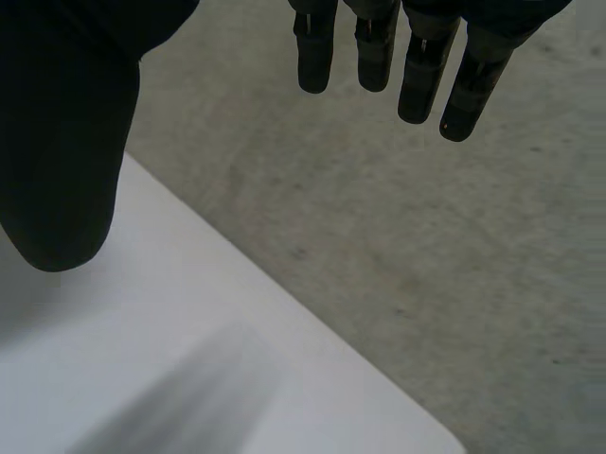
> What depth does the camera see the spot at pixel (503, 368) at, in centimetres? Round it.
61 cm
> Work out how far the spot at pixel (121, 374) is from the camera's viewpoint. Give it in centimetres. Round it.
33 cm
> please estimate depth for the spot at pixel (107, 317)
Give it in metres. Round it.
0.37 m
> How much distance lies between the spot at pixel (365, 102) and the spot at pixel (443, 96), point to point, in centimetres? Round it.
12 cm
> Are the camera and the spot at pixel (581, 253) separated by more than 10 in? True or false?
true
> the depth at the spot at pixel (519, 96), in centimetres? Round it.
56 cm
